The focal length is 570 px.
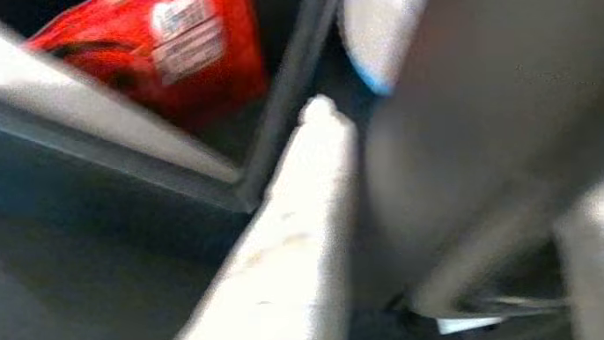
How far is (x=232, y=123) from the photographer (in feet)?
0.774

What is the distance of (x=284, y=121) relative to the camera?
0.179 m

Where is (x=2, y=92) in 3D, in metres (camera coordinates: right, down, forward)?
(-0.074, -0.019, 0.158)

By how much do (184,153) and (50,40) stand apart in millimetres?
47

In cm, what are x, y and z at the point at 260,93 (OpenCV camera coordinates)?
(-1.6, -3.1, 24.1)

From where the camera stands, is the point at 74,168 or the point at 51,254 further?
the point at 51,254

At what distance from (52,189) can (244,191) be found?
58mm

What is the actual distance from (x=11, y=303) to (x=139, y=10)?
4.12 inches

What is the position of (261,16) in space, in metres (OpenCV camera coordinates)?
(-0.014, -0.055, 0.208)

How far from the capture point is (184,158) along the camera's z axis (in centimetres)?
18.0

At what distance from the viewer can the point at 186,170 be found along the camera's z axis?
0.161 meters

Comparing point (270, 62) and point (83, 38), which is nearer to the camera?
point (83, 38)

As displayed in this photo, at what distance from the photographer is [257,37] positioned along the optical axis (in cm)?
21.6

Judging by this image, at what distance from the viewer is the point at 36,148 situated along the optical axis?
0.508ft

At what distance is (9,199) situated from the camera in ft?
0.651

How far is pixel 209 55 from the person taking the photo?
208 mm

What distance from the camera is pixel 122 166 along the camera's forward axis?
0.155 metres

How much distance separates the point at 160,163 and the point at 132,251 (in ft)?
0.214

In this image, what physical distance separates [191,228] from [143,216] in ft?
0.047
